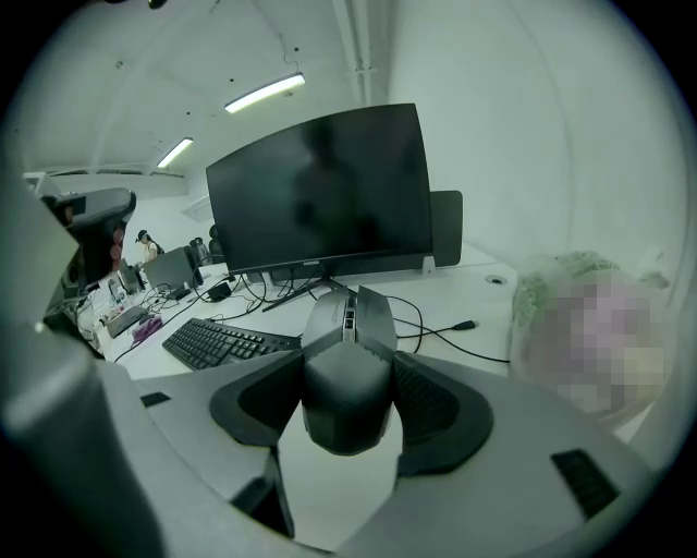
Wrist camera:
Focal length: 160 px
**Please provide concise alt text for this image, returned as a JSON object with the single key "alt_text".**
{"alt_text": "Fisheye view of a gripper holding a computer mouse above a white desk with a curved monitor and a black keyboard"}

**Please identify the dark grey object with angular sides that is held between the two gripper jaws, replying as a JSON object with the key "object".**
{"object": "computer mouse"}

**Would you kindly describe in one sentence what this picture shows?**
A gripper holds a dark computer mouse over a white office desk on which there are a curved monitor, a black keyboard, loose cables and a plastic bag.

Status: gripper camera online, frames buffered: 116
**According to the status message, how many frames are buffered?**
116 frames

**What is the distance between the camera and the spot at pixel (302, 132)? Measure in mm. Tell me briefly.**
311 millimeters or so.

